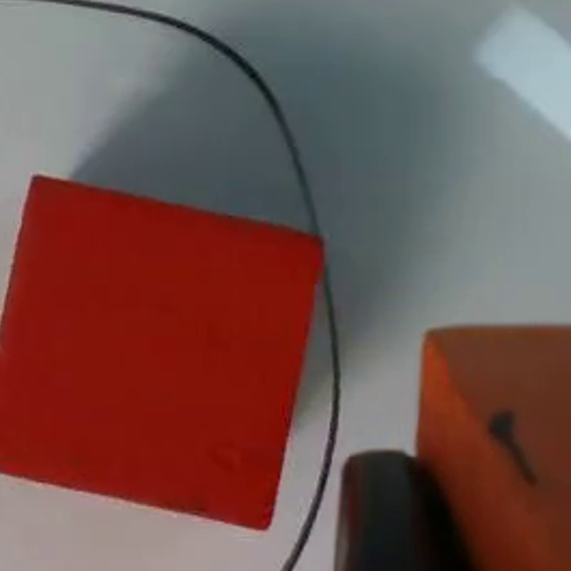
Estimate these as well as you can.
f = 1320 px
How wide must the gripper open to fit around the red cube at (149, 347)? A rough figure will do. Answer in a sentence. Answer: In reality, the red cube at (149, 347) is 5 cm wide.
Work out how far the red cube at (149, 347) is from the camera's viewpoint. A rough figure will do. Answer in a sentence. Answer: The range from the camera to the red cube at (149, 347) is 22 cm.
